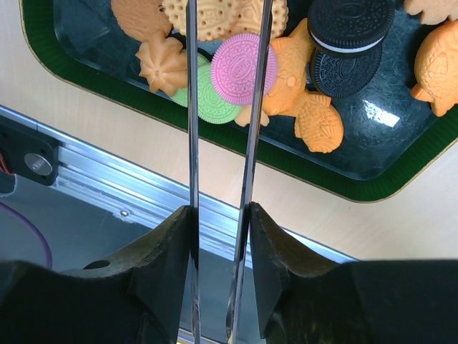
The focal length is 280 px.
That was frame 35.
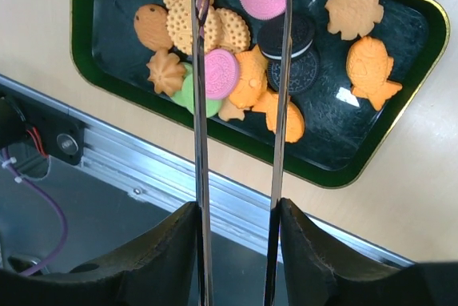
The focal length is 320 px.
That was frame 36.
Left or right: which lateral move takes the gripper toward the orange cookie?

Left

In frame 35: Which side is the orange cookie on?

Right

